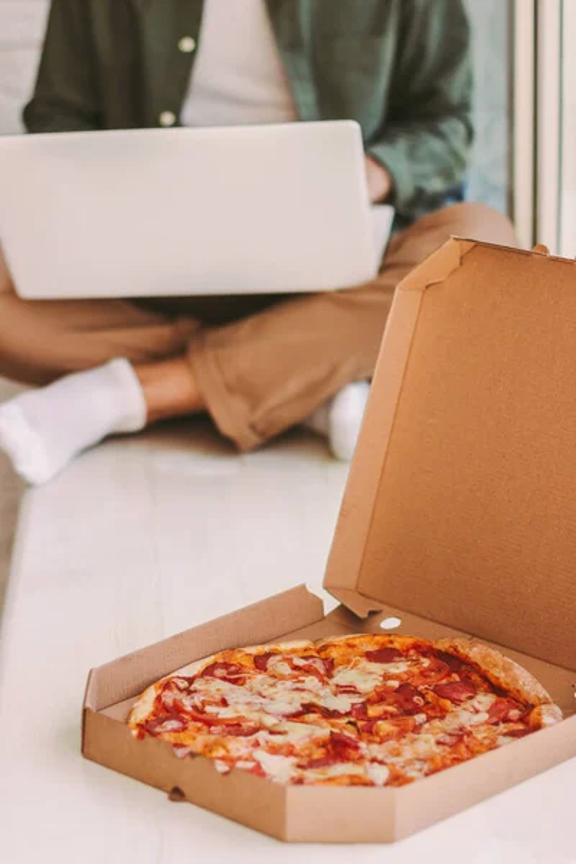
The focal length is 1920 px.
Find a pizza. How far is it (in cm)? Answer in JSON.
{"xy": [344, 707], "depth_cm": 139.1}
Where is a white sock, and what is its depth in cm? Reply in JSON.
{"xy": [342, 419], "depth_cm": 223.4}
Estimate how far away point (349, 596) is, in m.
1.556
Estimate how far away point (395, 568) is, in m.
1.546
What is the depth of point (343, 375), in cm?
228.6
